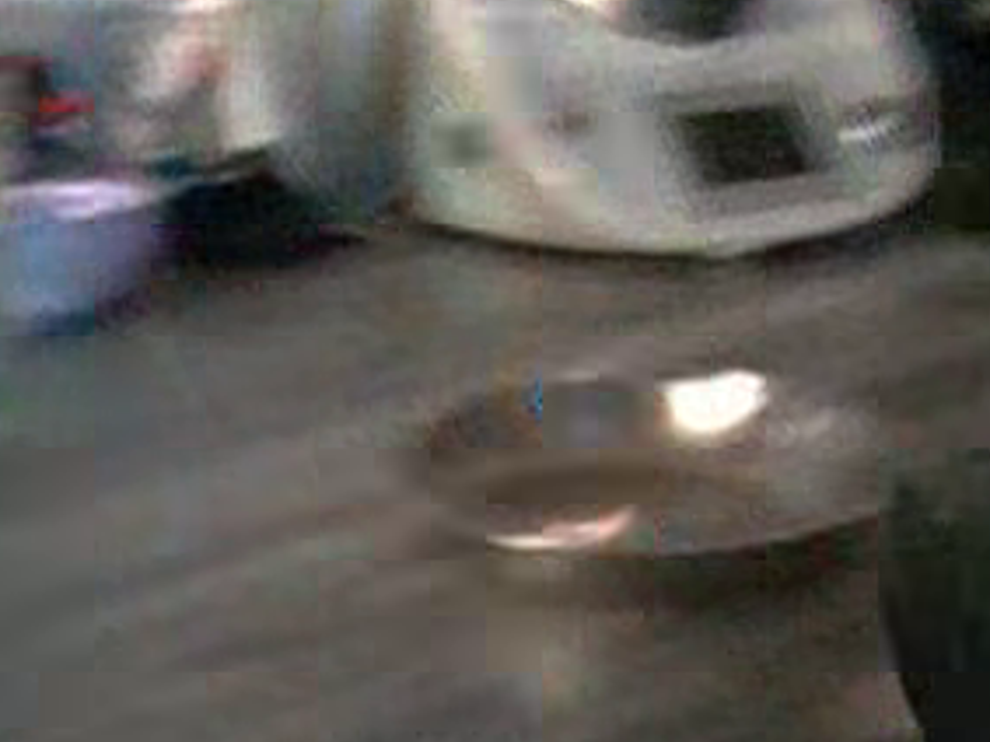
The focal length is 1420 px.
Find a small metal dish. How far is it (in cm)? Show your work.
Location: (704, 463)
Edges: (418, 477), (893, 458)
Apparent span = sqrt((893 - 418)^2 + (477 - 458)^2) = 475 px
Real span ≈ 15.1 cm
Depth = focal length * real span / apparent span = 1420 * 15.1 / 475 = 45.1 cm
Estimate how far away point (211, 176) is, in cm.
85.9
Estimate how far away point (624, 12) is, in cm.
81.6
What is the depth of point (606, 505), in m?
0.466
